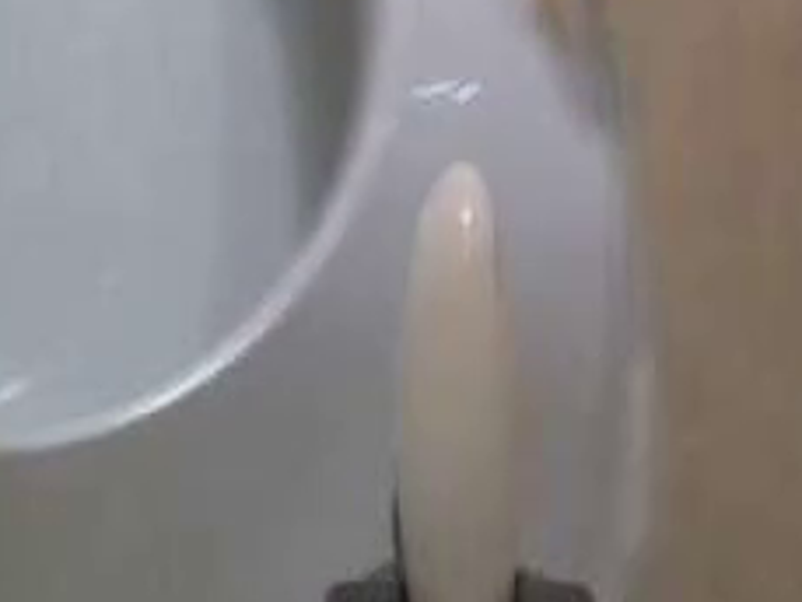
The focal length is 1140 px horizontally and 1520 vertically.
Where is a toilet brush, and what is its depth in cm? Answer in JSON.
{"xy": [457, 421], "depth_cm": 18.4}
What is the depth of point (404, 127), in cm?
29.2
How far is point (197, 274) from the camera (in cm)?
33.7
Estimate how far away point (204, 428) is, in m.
0.25
